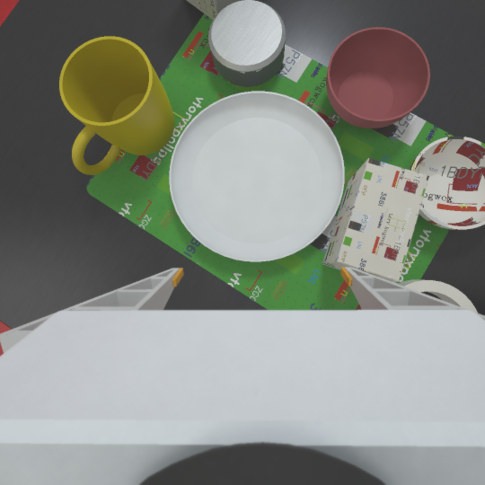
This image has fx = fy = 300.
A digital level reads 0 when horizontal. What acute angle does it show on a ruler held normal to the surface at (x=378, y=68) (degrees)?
48°
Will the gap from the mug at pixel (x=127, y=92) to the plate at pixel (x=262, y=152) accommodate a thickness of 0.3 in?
yes
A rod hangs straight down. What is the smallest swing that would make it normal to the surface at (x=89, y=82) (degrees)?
88°
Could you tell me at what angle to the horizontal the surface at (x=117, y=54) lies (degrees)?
89°
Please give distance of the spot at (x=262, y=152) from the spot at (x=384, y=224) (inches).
6.3 in
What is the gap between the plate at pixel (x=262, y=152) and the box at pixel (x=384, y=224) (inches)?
0.2 in
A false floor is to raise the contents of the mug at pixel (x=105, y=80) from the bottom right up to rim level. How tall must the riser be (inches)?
3.0 in
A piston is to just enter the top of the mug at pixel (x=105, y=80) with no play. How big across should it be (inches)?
3.2 in
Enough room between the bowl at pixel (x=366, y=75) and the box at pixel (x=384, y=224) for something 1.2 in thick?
yes
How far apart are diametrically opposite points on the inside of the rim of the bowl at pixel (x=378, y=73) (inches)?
3.8 in
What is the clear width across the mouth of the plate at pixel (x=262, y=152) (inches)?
7.3 in
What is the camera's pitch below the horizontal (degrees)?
82°
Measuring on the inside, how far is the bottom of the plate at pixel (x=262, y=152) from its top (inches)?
0.7 in
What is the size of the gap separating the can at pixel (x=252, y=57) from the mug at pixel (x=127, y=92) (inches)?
2.6 in
